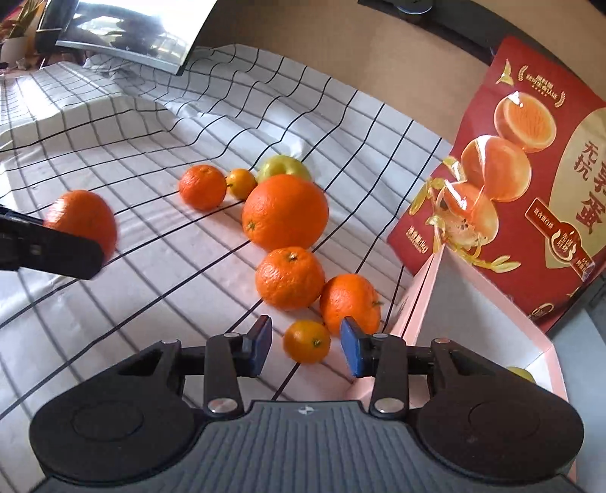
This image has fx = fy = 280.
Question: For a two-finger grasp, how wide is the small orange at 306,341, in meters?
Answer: around 0.030 m

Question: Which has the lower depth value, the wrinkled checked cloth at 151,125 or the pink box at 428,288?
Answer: the pink box

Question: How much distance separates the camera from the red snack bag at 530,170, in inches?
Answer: around 8.6 in

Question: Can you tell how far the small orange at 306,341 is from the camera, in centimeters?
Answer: around 16.2 cm

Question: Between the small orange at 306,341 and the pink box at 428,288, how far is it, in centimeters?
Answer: around 9.3 cm

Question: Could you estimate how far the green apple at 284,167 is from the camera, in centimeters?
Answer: around 27.6 cm

